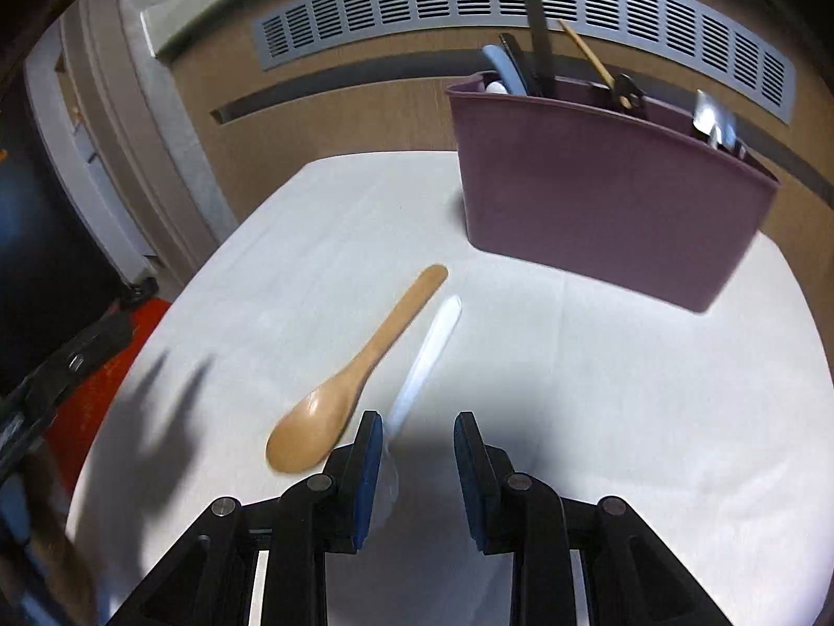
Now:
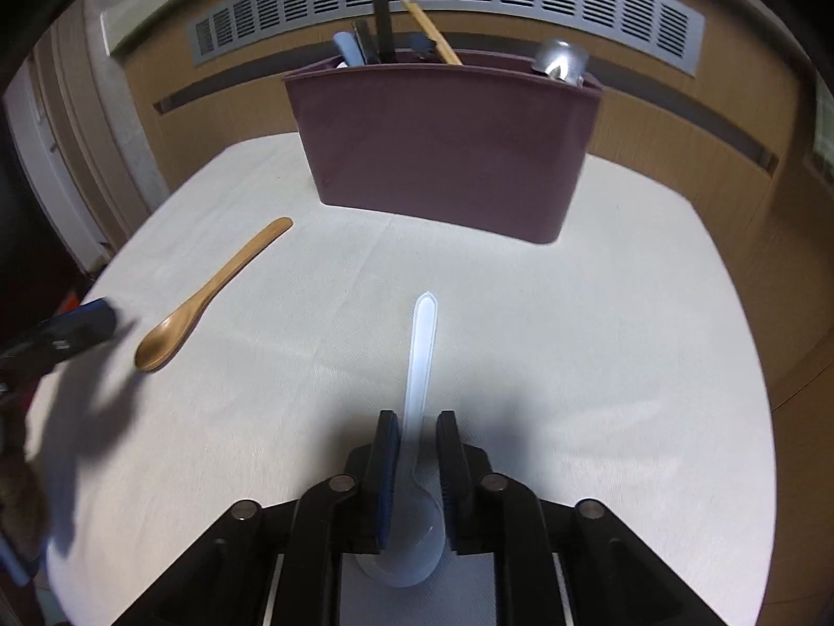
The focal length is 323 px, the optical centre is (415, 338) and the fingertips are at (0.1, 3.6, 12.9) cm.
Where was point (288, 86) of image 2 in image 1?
[454, 104]
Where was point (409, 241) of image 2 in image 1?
[595, 309]
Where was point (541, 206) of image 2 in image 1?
[710, 280]
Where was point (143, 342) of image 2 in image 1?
[278, 430]
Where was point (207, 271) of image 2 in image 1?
[347, 328]
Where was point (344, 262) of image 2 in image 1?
[535, 331]
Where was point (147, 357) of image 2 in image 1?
[287, 453]
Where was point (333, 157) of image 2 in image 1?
[503, 200]
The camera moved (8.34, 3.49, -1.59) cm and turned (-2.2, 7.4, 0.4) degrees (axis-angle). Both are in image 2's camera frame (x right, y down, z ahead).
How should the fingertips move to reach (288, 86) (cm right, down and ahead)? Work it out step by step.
Match in image 1: (454, 104)
Lens distortion: too large to triangulate
Depth ≈ 13.9 cm
Right of the camera ≈ -7.7 cm
Down from the camera ≈ -15.3 cm
Offset = (right, down, depth) - fingertips = (-7.7, -15.3, 13.9) - (0.1, 3.6, 12.9) = (-7.8, -18.9, 1.0) cm
Between the fingers? no
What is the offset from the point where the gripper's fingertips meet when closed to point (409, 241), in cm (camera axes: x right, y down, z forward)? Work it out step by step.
Match in image 1: (595, 309)
Lens distortion: too large to triangulate
Depth ≈ 19.0 cm
Right of the camera ≈ -0.4 cm
Down from the camera ≈ -5.9 cm
Offset = (right, down, depth) - fingertips = (-0.4, -5.9, 19.0) - (0.1, 3.6, 12.9) = (-0.5, -9.5, 6.1) cm
Between the fingers? no
